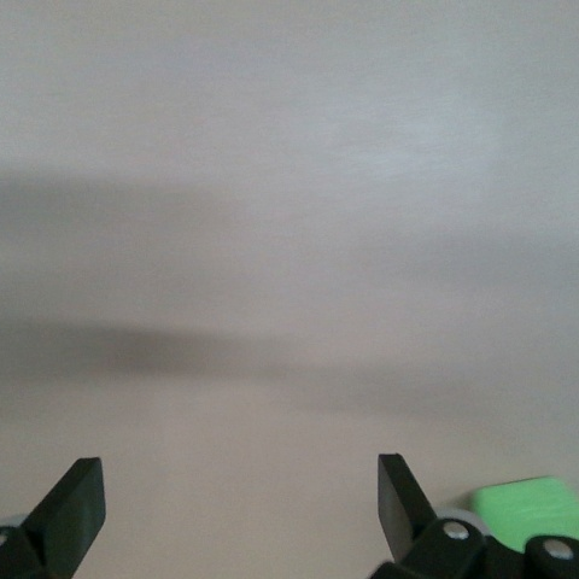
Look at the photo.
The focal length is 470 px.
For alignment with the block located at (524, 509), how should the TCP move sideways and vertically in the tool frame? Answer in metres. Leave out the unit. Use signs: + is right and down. [+0.182, +0.105]
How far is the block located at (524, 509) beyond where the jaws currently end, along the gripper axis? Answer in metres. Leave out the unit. 0.137
